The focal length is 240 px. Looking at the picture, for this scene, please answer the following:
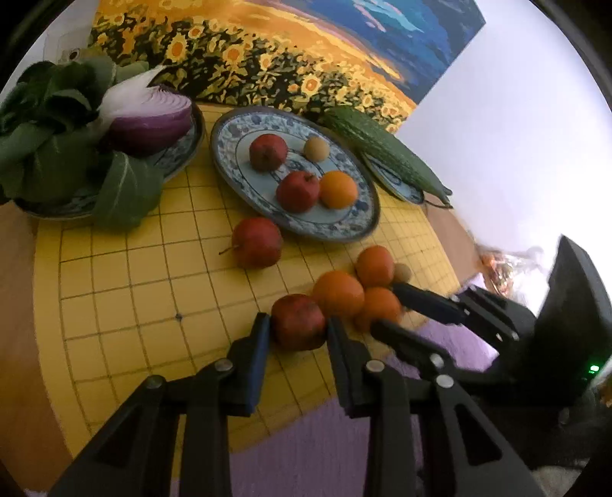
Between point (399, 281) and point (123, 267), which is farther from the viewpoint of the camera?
point (399, 281)

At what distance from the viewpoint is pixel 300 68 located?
0.215 metres

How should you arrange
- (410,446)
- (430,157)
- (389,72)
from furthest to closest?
(430,157), (389,72), (410,446)

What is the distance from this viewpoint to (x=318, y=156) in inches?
8.85

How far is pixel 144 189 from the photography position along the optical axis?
0.105 metres

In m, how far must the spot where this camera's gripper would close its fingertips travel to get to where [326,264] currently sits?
0.064

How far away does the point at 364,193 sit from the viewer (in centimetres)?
23.9

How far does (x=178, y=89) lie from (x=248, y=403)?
11.22 inches

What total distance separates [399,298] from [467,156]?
17.29 inches

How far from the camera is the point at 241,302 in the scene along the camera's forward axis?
13.4 cm

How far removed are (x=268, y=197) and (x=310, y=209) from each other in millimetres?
37

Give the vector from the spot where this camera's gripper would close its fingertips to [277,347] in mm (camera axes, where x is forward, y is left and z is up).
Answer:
(2, 11, -17)

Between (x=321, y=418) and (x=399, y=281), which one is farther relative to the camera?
(x=399, y=281)

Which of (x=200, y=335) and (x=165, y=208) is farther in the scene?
(x=165, y=208)

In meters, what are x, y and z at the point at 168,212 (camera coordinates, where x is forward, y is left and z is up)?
(0.134, 0.084, 0.031)

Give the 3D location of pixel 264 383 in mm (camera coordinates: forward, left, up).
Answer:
(118, 18, -69)

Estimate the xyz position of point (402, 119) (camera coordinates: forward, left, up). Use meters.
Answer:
(0.347, -0.198, 0.262)

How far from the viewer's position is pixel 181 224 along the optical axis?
0.136 metres

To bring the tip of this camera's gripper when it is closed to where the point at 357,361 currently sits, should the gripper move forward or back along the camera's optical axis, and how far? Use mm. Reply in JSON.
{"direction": "back", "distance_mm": 48}

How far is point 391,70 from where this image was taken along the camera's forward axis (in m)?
0.244

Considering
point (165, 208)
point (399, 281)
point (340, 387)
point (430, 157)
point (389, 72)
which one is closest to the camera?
point (340, 387)

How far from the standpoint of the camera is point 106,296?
0.309 ft

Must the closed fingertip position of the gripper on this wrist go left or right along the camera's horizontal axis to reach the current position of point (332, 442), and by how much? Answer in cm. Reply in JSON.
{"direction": "right", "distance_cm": 2.3}

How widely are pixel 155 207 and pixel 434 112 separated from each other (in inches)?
19.31

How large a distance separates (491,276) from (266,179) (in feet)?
2.074

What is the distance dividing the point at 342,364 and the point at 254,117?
23.6 cm

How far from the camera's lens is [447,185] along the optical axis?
43.8cm
